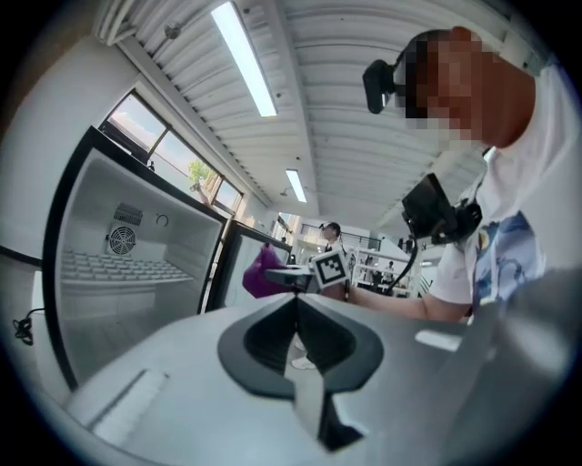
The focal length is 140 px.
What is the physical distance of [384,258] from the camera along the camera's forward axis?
11.898ft

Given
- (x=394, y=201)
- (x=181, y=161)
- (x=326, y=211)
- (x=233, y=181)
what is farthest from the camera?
(x=326, y=211)

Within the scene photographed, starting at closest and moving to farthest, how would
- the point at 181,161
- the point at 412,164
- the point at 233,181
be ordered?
1. the point at 412,164
2. the point at 181,161
3. the point at 233,181

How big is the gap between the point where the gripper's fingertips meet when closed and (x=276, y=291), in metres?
0.23

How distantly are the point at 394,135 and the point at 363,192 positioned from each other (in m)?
1.44

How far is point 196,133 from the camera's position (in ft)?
5.72

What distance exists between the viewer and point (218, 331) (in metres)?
0.05

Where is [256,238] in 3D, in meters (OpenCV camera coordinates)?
(-0.127, 0.032, 0.472)

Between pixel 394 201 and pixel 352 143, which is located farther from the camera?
pixel 394 201

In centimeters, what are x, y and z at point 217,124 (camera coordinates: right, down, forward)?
(-121.6, -169.8, 173.7)

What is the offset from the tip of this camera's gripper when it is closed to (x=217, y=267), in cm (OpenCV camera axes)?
(-22.5, 5.8, 25.0)

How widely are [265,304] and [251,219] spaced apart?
3574 millimetres

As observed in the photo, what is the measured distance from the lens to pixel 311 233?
423.8cm

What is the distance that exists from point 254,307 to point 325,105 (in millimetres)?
1841

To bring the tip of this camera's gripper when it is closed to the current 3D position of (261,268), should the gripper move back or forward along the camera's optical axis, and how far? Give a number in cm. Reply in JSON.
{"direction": "forward", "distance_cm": 19.6}

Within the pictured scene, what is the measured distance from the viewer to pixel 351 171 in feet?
7.00

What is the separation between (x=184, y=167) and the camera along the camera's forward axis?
2.00m

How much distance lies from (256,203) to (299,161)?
6.831 feet

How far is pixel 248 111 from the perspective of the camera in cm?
146.4

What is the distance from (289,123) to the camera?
1558 mm

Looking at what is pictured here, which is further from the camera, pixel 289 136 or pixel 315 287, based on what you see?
pixel 289 136

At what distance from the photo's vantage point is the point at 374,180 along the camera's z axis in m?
2.15

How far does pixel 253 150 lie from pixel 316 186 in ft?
4.58

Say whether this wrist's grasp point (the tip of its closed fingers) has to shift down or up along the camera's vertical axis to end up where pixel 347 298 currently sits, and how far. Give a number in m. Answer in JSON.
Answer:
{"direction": "down", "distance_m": 0.100}

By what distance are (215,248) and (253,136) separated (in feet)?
7.32

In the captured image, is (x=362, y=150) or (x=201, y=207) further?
(x=362, y=150)

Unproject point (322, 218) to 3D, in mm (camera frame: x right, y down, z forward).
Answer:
(877, -297, 4003)
